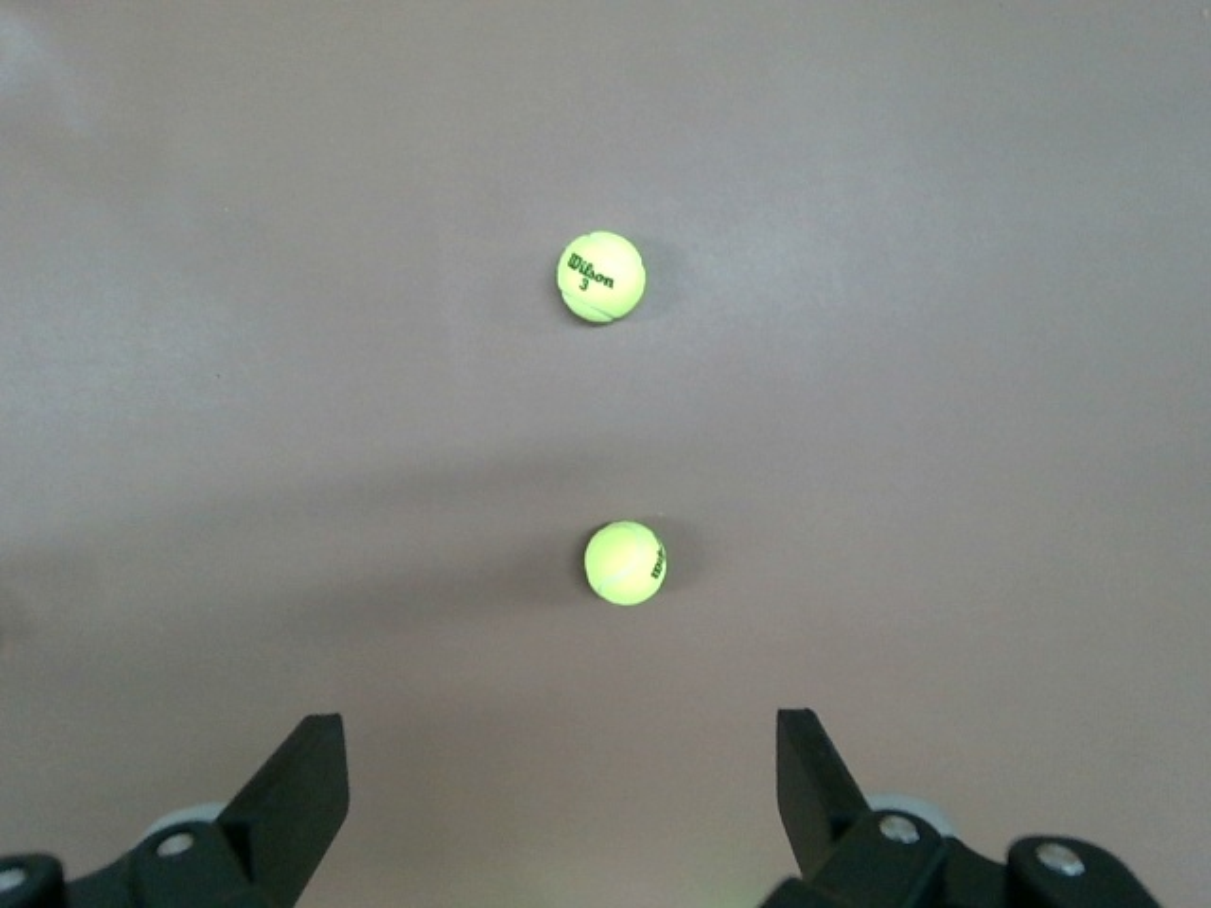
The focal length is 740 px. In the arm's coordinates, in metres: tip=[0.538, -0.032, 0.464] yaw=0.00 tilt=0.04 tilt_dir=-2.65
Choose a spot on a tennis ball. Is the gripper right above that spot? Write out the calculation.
Tennis ball: pixel (598, 273)
Going straight down, the gripper lands at: (613, 451)
Error right in the image ≈ -0.008 m
Error up in the image ≈ 0.143 m
Image right, in the arm's axes = (cos(yaw), sin(yaw)) = (cos(0.00), sin(0.00)) = (1.000, 0.000)
Image up, in the arm's axes = (-sin(yaw), cos(yaw)) = (0.000, 1.000)
Move = error right * image right + error up * image up = -0.008 * (1.000, 0.000) + 0.143 * (0.000, 1.000) = (-0.008, 0.143) m
New position = tip + move = (0.538, -0.032) + (-0.008, 0.143) = (0.530, 0.111) m
Distance to move = sqrt((-0.008)^2 + 0.143^2) = 0.143 m
Lined up (within 0.02 m)? 0.143 >= 0.02, so no
